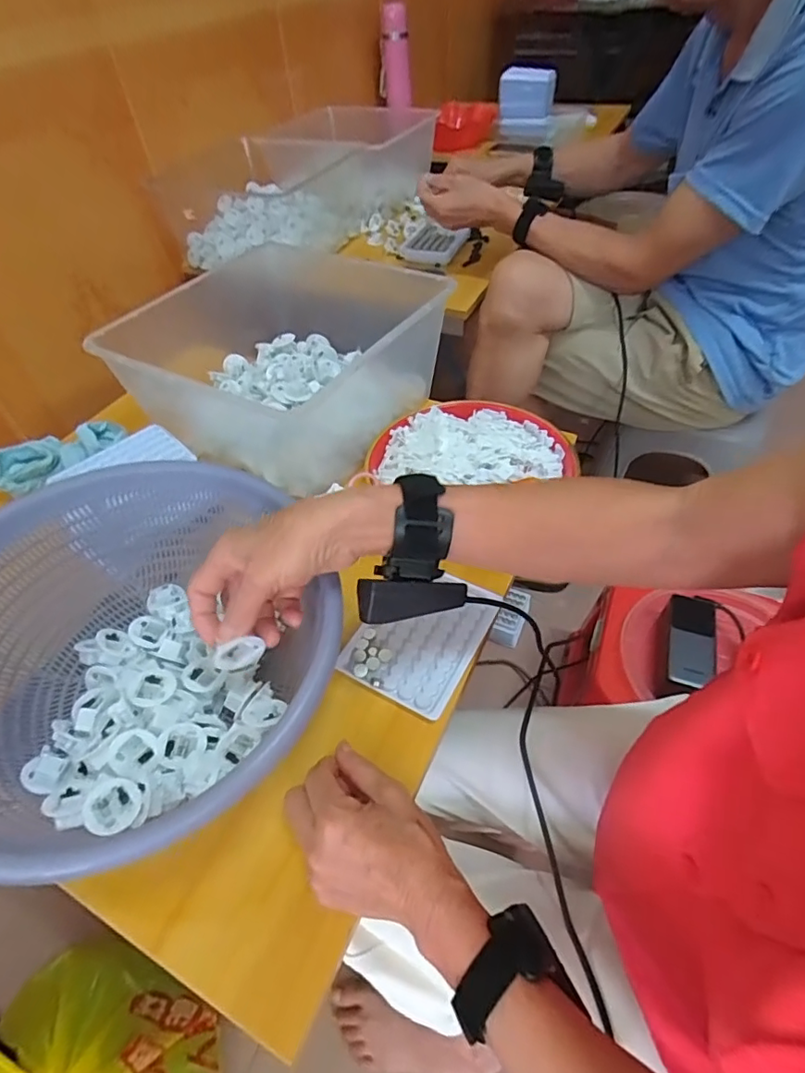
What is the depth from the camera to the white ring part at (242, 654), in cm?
34.7
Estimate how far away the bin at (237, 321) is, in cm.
64.0
